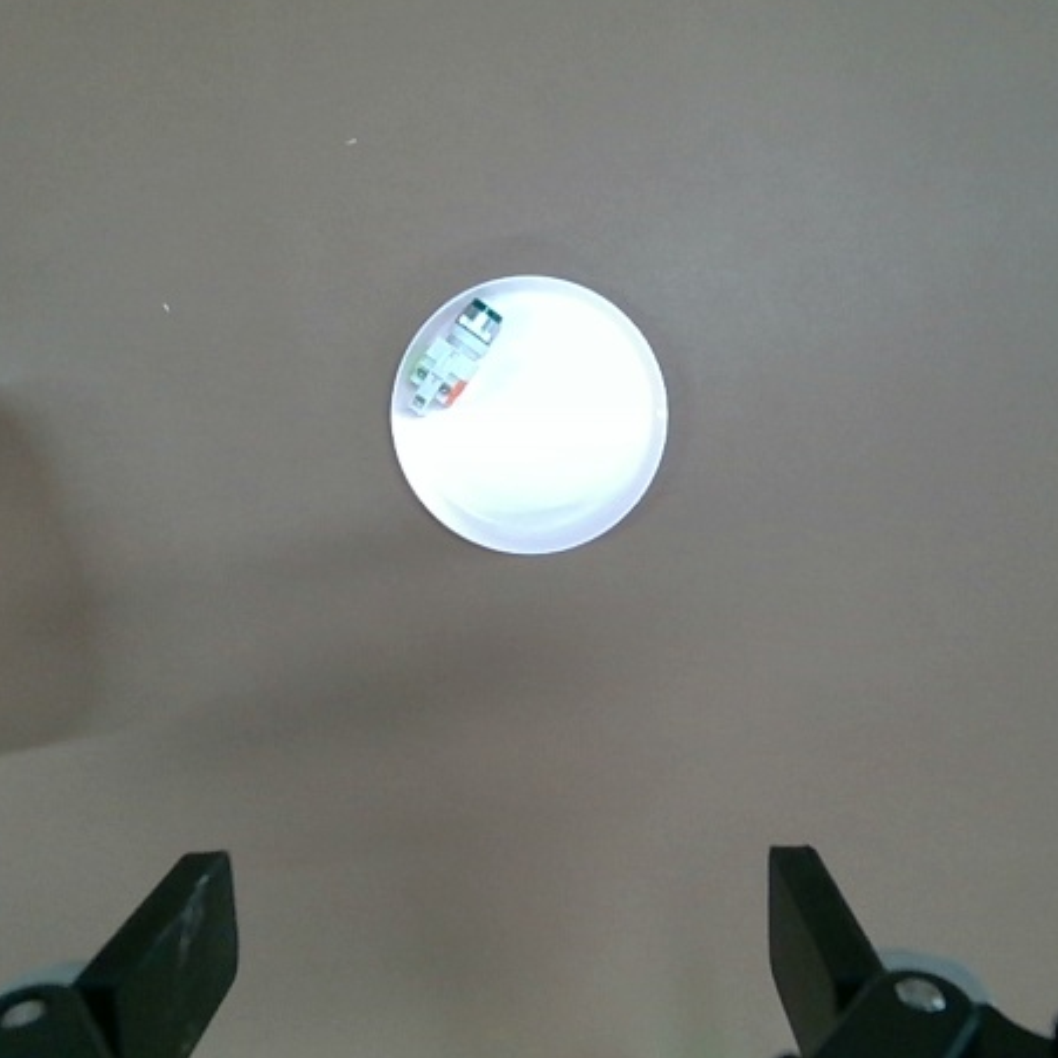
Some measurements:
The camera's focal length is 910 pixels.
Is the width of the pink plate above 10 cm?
yes

